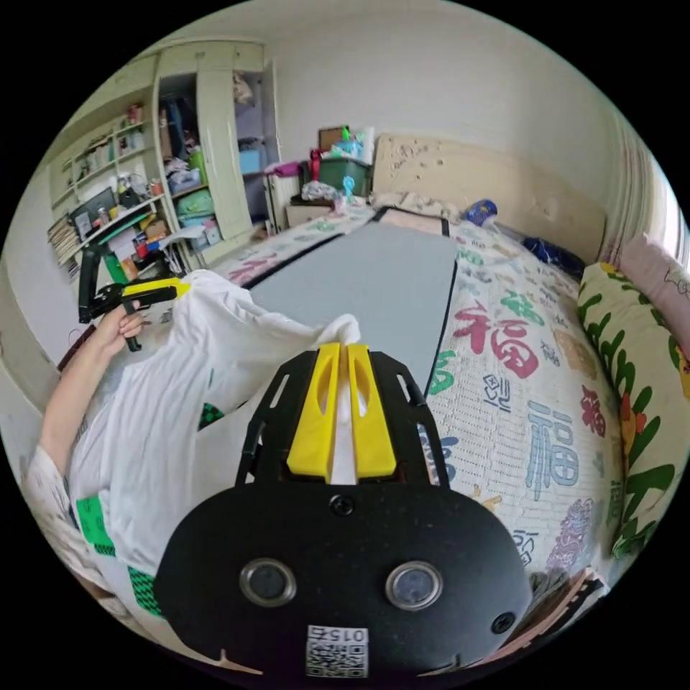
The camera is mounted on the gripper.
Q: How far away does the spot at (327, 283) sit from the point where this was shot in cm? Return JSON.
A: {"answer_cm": 67.1}
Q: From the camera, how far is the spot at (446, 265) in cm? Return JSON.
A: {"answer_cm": 80.6}
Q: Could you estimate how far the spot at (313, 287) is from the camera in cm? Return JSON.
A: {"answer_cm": 65.3}
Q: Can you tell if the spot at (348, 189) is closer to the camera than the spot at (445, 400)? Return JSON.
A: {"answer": false}
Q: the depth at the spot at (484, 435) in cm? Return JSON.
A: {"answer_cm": 32.7}
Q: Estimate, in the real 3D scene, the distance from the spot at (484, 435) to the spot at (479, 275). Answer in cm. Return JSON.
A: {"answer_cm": 77.7}
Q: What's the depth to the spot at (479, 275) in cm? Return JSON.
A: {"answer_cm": 78.5}
